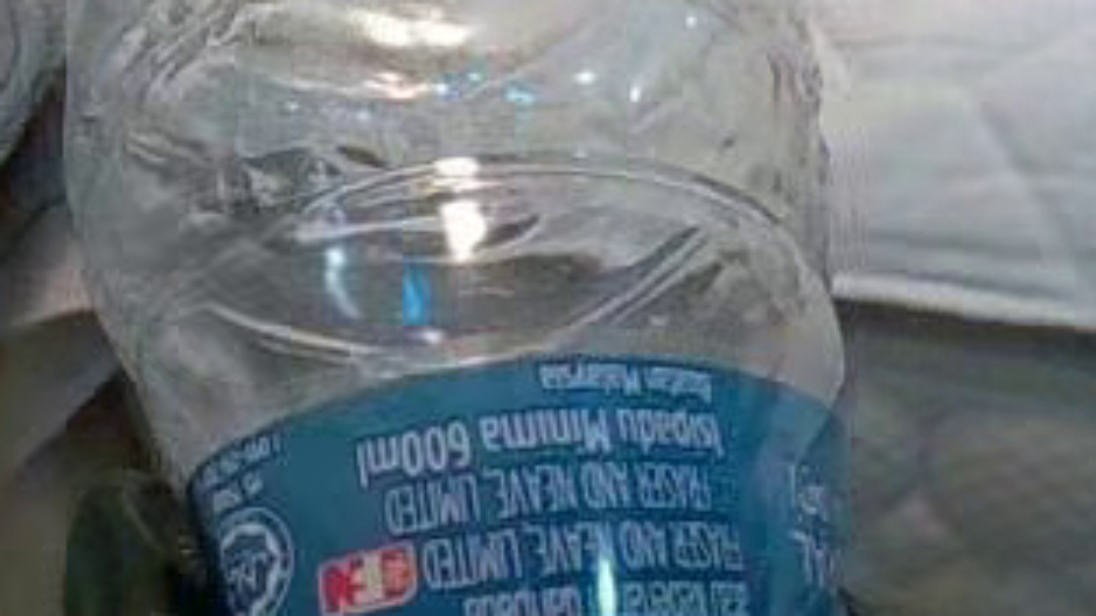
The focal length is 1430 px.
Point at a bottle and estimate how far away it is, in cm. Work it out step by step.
Location: (446, 145)
Opposite edges: (198, 514), (839, 446)
Size in pixels = √((839 − 198)² + (514 − 446)²) = 645 px
Actual size ≈ 3.8 cm
Depth = focal length × actual size / size in pixels = 1430 × 3.8 / 645 = 8.4 cm
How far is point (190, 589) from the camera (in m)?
0.083
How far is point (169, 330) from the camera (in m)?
0.090
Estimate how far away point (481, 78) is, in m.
0.088
